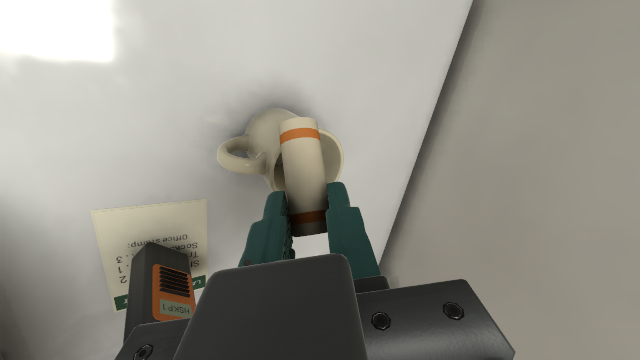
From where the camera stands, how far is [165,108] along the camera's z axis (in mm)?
239

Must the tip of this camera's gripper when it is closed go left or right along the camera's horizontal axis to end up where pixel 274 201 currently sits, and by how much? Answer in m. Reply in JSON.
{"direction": "left", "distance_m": 0.019}

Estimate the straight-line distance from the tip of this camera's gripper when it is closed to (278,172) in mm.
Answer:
155

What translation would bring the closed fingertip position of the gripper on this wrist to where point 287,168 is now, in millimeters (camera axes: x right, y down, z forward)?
(-13, -23, -8)

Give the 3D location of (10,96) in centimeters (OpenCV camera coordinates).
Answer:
(-23.2, -6.3, 18.7)

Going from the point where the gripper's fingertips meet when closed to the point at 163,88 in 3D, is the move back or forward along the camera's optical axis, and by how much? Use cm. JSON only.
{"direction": "forward", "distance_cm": 7.4}

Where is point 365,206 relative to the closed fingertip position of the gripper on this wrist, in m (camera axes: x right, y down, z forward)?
(0.091, 0.033, 0.304)

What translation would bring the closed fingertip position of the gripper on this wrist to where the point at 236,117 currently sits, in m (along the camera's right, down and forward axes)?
(-0.086, -0.085, 0.118)

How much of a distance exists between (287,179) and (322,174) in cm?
2.1

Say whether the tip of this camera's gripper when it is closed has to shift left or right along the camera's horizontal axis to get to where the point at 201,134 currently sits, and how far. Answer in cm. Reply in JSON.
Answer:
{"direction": "left", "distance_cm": 11.9}

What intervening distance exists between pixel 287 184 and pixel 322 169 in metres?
0.02

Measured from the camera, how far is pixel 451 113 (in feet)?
1.42

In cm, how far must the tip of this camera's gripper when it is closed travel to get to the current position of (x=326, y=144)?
12.3

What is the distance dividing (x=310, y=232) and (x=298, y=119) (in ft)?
0.22

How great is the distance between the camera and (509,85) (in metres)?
0.36

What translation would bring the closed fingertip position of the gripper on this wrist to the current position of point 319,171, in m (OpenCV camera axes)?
(0.006, -0.021, -0.009)

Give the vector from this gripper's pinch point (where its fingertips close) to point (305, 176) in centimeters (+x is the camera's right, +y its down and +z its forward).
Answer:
(-0.2, -1.8, -1.3)

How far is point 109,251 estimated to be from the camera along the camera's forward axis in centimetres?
27.0

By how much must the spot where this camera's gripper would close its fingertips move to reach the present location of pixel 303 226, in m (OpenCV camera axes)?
(-0.003, 0.010, -0.018)

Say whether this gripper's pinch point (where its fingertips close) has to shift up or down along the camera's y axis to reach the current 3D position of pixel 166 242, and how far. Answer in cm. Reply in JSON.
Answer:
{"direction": "down", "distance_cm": 5.9}
